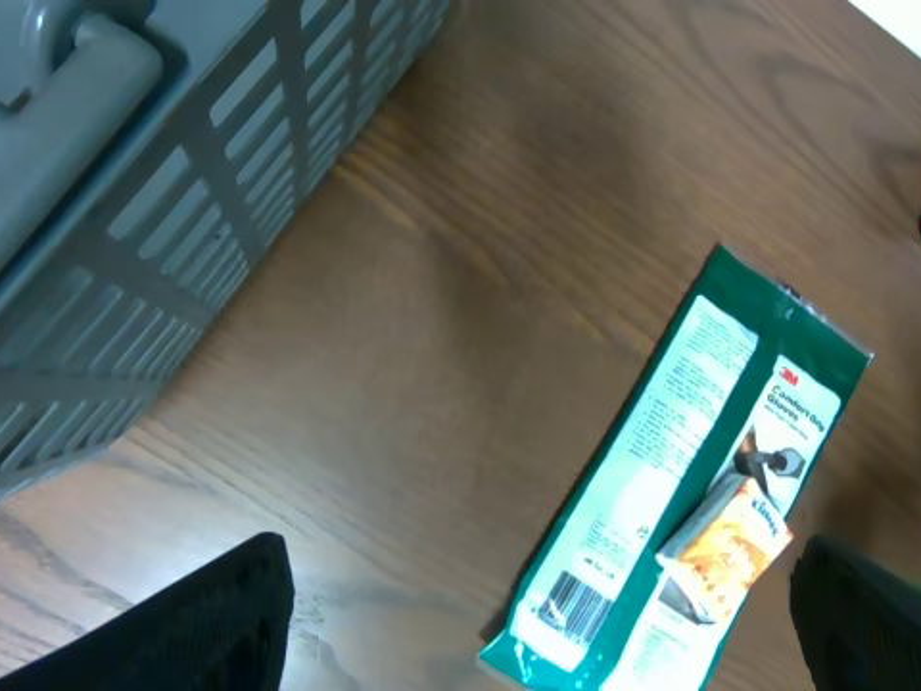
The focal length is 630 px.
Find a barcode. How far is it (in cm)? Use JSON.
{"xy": [576, 605], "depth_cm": 36.1}
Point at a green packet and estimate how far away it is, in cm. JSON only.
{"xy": [753, 373], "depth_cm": 41.5}
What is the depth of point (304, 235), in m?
0.36
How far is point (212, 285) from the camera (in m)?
0.25
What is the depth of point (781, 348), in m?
0.43
